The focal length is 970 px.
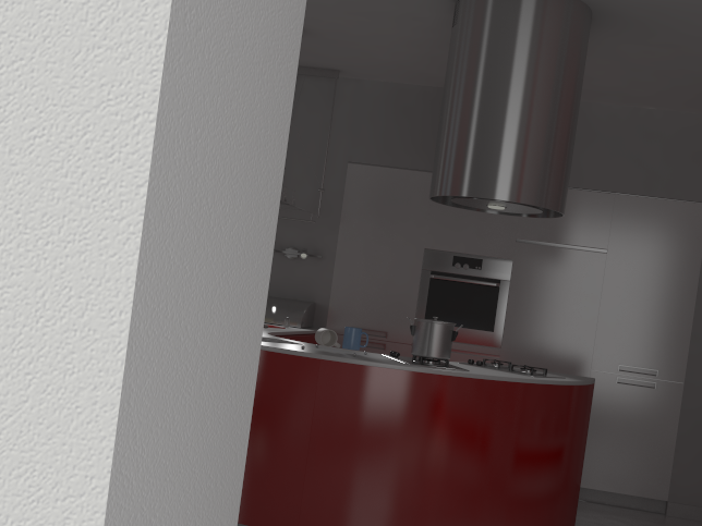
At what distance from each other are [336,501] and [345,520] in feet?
0.29

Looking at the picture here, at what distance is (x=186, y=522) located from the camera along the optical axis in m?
0.83

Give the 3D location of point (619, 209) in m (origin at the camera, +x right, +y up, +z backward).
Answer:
(1.75, 0.35, -6.22)

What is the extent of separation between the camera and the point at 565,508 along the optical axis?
4627 millimetres

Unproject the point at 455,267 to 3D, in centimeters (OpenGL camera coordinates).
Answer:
(70, -3, -644)

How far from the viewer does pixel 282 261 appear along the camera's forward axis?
6.70 metres

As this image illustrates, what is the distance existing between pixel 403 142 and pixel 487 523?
10.1 ft

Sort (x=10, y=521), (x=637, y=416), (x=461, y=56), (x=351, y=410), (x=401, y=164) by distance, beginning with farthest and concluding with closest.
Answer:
(x=401, y=164) → (x=637, y=416) → (x=461, y=56) → (x=351, y=410) → (x=10, y=521)

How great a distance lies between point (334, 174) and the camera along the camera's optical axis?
666 cm

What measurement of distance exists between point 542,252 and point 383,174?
119 cm

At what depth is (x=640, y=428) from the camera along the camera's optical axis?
6.11 metres

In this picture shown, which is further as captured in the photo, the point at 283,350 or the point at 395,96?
the point at 395,96

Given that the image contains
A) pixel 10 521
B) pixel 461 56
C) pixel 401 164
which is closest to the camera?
pixel 10 521

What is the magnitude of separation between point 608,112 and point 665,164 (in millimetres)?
502

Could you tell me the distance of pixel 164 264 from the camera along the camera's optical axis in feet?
2.37

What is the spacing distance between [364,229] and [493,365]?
6.72ft

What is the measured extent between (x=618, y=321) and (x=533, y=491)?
6.97 feet

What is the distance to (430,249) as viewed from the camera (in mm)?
6482

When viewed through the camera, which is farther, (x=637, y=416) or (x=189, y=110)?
(x=637, y=416)

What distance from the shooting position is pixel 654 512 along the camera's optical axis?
609 cm

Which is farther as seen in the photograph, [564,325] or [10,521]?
[564,325]

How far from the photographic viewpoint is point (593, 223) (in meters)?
6.25

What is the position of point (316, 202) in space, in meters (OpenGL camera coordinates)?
(-0.23, 0.41, -6.67)
